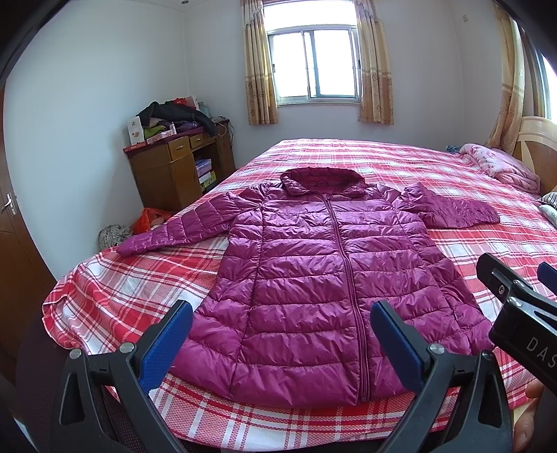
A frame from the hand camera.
Checking pixel 320,100 against pixel 297,221, the farther from the camera turns out to be pixel 320,100.
From the camera's viewpoint, the farther of pixel 265,333 and pixel 232,74 is pixel 232,74.
Measured in 3D, the distance from pixel 211,234 to pixel 232,74 is two hundred forty-seven centimetres.
distance from pixel 297,221 to pixel 265,333 is roughly twenty-six centimetres
Seen from the camera, pixel 374,136 lies at a depth of two hundred one centimetres.
